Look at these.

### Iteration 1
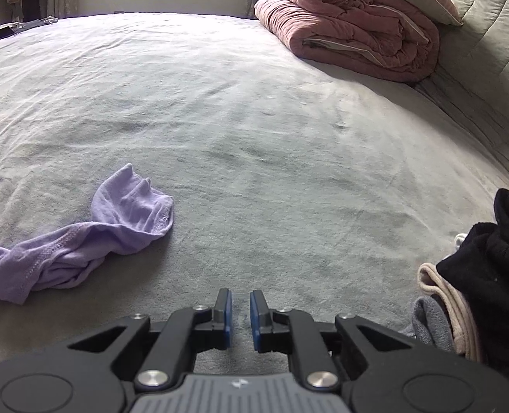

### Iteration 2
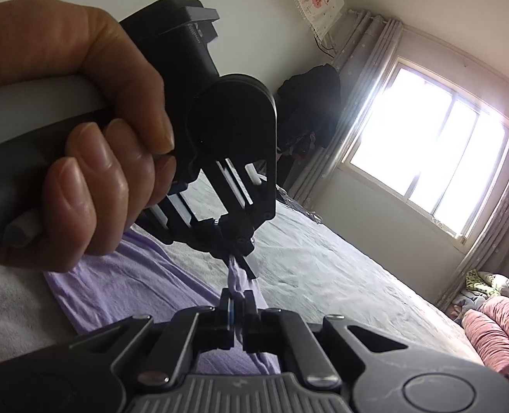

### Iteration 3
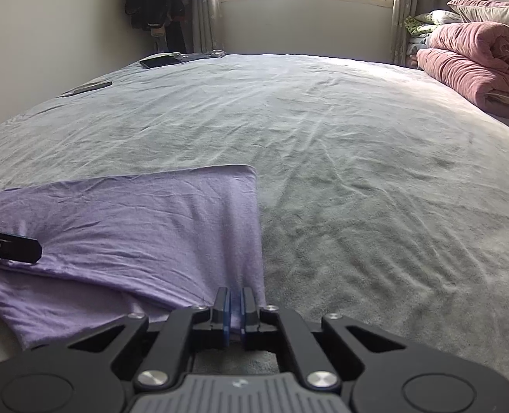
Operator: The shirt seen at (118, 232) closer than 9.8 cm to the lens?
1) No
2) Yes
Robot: 1
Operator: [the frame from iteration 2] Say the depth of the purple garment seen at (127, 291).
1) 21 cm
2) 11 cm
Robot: 1
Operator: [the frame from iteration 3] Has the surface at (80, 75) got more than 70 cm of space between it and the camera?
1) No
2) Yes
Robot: 2
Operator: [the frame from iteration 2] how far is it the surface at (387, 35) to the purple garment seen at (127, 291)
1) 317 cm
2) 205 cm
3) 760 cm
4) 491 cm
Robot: 1
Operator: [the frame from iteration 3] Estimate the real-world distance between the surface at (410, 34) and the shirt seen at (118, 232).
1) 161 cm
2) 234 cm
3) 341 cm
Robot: 2
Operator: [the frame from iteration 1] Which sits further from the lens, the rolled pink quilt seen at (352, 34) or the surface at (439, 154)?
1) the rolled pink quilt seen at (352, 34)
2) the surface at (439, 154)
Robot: 1
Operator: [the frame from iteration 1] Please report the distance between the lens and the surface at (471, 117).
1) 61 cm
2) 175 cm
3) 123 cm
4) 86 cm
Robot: 1
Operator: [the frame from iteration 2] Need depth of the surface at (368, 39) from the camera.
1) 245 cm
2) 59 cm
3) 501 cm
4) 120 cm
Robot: 1
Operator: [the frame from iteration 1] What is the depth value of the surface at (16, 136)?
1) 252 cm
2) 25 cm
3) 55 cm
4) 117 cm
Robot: 2
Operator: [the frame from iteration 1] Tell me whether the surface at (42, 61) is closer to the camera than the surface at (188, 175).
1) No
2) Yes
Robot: 1
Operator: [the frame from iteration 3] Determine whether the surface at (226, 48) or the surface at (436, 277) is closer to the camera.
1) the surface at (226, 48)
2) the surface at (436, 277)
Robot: 2
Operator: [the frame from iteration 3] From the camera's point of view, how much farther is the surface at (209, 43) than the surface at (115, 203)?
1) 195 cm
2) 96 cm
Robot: 1
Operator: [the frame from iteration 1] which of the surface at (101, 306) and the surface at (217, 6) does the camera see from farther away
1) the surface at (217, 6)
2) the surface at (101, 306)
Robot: 1
